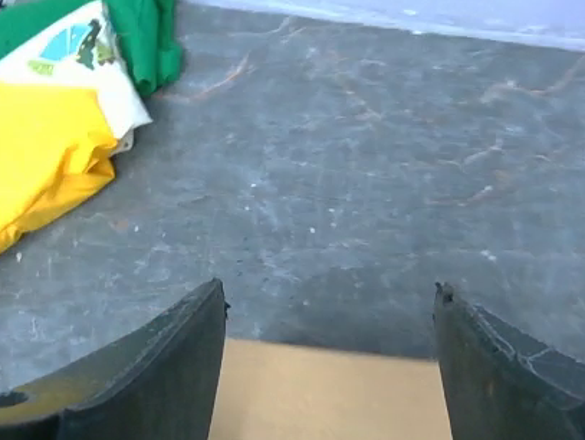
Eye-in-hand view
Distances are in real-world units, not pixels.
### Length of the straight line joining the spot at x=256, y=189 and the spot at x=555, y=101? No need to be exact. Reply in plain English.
About 30 cm apart.

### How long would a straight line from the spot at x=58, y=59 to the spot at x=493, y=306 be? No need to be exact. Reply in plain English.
The distance is about 50 cm.

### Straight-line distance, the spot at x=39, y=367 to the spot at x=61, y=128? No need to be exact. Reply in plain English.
~24 cm

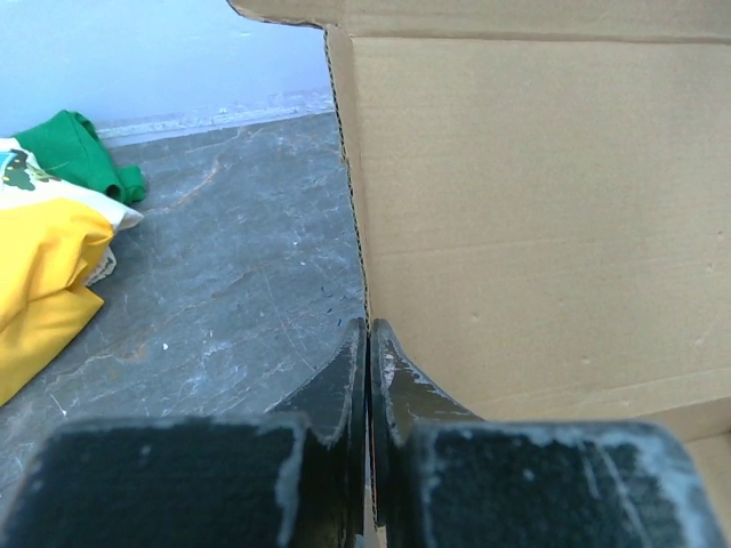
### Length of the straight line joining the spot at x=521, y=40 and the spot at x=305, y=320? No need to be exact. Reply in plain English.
About 24 cm apart.

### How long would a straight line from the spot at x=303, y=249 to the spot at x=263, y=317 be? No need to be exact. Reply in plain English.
The distance is about 7 cm.

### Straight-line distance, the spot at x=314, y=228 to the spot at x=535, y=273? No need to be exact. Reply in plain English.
~24 cm

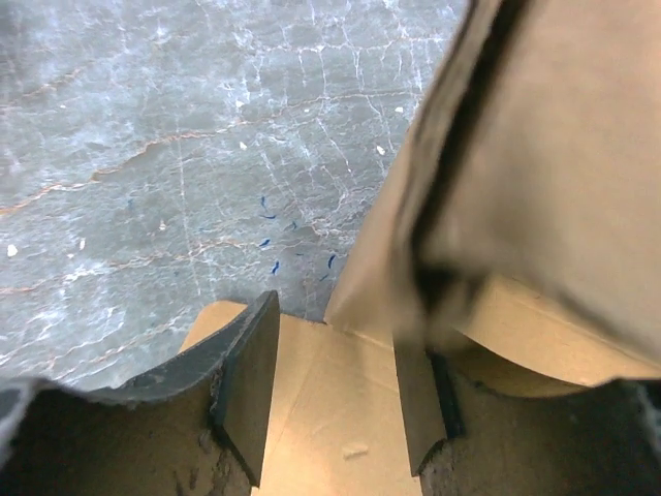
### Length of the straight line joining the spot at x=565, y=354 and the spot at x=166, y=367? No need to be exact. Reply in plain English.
About 19 cm apart.

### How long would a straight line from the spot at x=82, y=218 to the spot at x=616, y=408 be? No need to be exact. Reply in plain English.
The distance is about 23 cm.

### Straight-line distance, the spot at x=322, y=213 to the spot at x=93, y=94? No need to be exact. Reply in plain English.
~14 cm

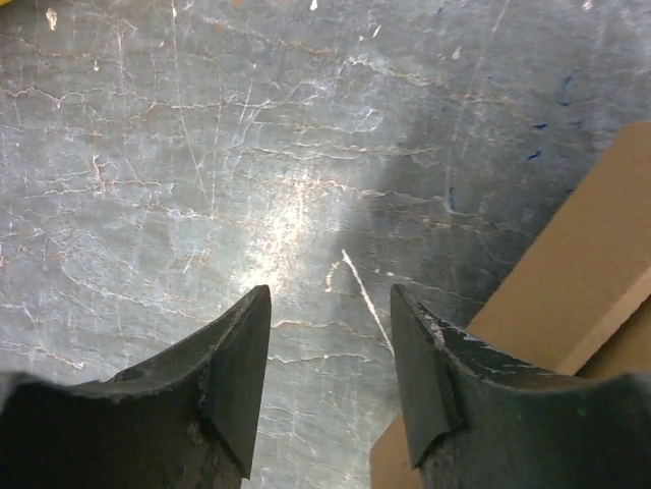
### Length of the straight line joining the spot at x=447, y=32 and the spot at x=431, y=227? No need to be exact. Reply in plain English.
About 9 cm apart.

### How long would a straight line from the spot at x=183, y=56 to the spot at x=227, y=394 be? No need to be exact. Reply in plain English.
The distance is about 18 cm.

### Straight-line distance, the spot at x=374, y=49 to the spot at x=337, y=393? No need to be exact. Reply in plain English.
~18 cm

